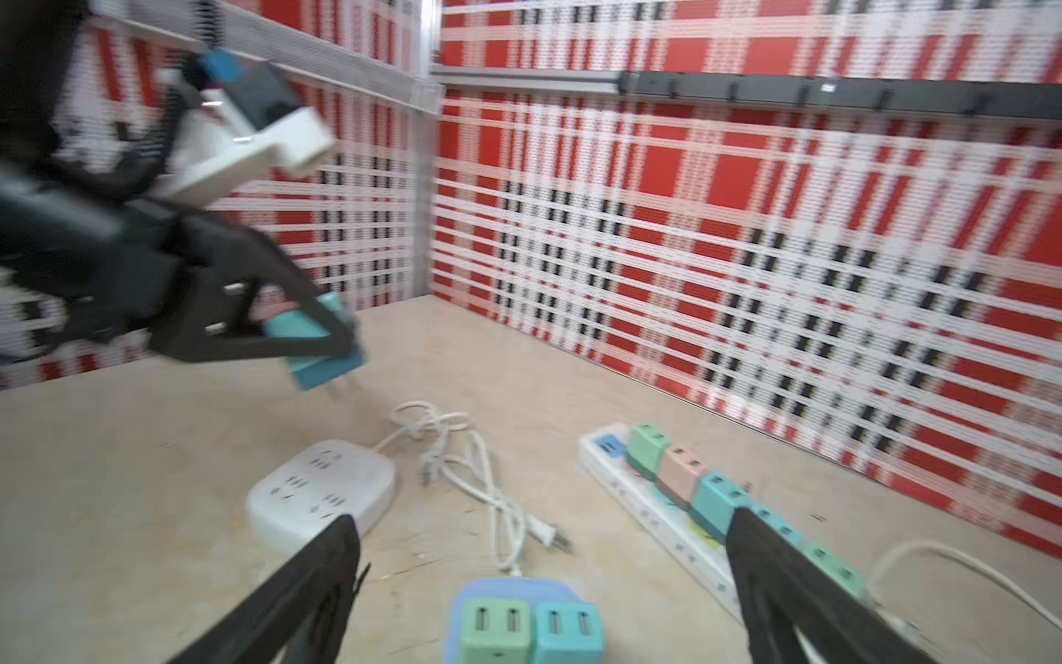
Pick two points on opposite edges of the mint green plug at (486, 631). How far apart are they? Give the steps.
Actual size ≈ 4.0 cm
Opposite edges: (460, 631), (532, 631)
Size in pixels = 532 − 460 = 72 px
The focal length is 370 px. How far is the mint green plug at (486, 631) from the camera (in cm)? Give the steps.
Depth = focal length × actual size / size in pixels = 370 × 4.0 / 72 = 20.6 cm
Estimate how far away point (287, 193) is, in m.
0.65
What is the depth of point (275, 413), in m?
0.45
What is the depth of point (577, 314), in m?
0.79
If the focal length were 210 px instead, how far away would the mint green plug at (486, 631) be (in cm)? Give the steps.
Depth = focal length × actual size / size in pixels = 210 × 4.0 / 72 = 11.7 cm
